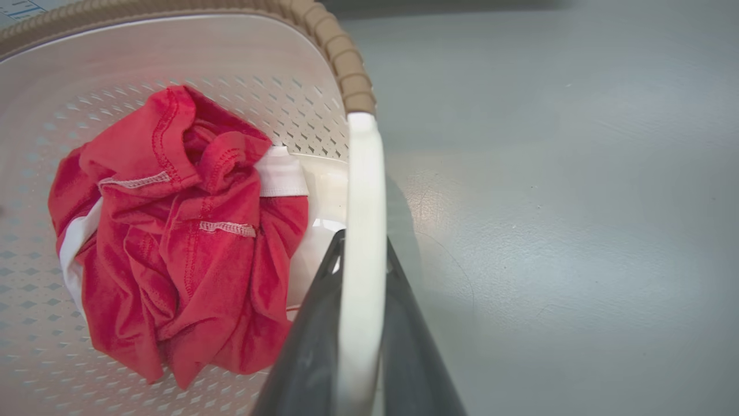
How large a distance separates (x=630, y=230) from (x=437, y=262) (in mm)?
138

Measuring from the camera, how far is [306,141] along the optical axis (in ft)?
0.662

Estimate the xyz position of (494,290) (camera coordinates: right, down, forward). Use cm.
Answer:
(9.7, 4.7, 21.6)

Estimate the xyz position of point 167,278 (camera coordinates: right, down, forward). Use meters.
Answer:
(-0.135, 0.033, 0.185)

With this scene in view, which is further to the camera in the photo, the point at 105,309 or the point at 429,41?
the point at 429,41

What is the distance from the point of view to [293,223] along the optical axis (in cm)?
20.4

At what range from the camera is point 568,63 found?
0.223 m

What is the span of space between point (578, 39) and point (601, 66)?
3.0 cm

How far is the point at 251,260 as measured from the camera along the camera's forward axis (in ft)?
0.612

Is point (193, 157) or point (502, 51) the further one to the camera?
point (502, 51)

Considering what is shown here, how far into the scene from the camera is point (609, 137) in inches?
8.18

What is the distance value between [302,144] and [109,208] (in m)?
0.133

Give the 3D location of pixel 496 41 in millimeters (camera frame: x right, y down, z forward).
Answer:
(112, -164, 242)

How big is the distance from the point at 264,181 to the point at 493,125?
0.189 m

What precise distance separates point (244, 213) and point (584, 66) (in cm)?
28.4

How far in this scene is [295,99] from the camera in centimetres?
17.4

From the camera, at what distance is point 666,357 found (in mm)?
177

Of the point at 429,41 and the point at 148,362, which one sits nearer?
the point at 148,362

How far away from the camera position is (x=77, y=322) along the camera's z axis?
20.3 cm

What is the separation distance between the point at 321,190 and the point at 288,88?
7.5cm

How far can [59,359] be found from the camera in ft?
0.609
